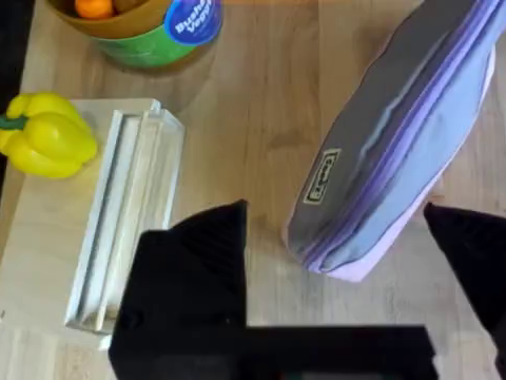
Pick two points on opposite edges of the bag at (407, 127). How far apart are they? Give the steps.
Real size ~ 8.2 cm
Edge pixels: (353, 93), (454, 158)
Apparent size = sqrt((454 - 353)**2 + (158 - 93)**2) = 120 px
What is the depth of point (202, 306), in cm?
11.0
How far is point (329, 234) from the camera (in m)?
0.23
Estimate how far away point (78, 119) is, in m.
0.28
